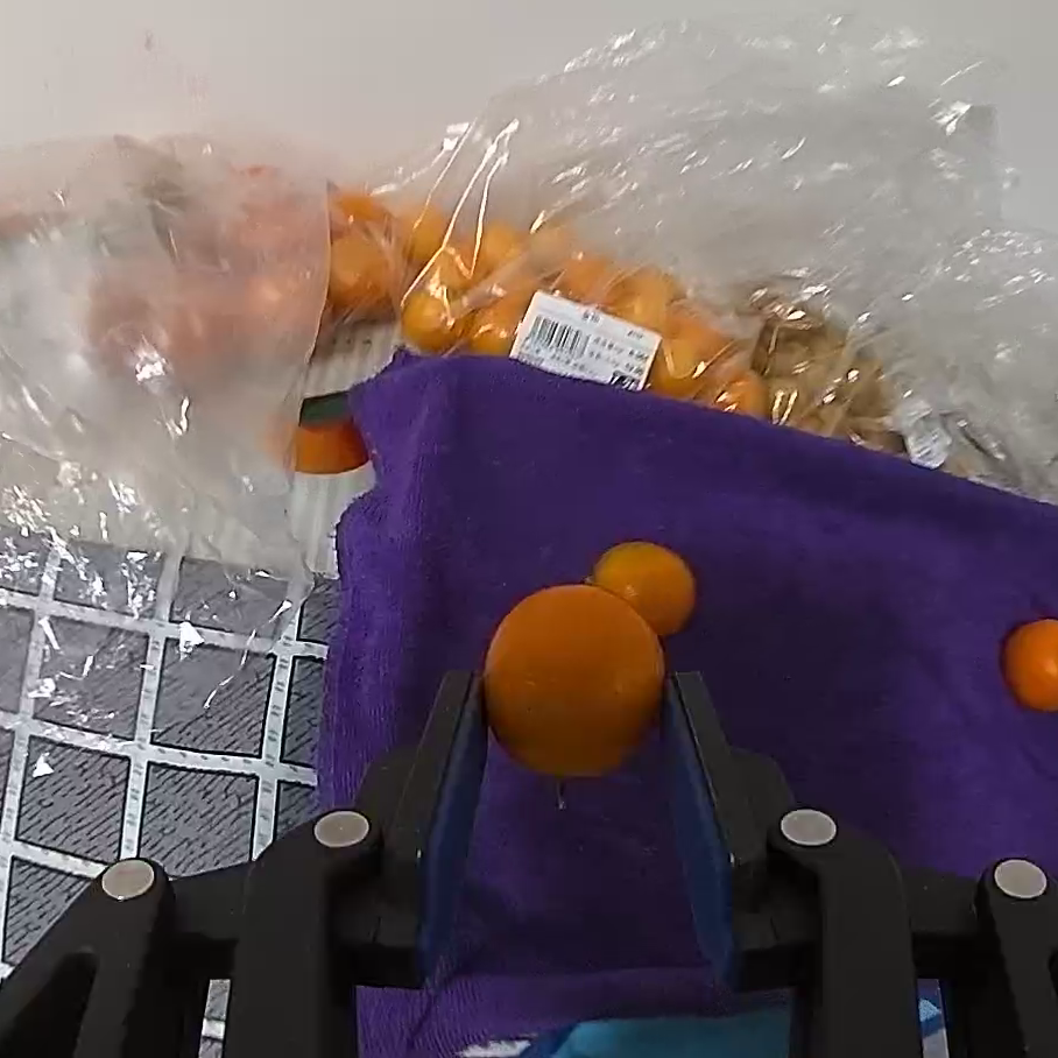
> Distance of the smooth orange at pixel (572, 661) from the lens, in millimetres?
Looks like 114 mm.
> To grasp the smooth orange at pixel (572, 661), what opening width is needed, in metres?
Close to 0.030 m.
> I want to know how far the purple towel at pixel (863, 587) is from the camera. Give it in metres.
0.290 m, roughly.
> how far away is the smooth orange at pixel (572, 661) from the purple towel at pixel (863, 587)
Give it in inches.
Close to 8.5 in.
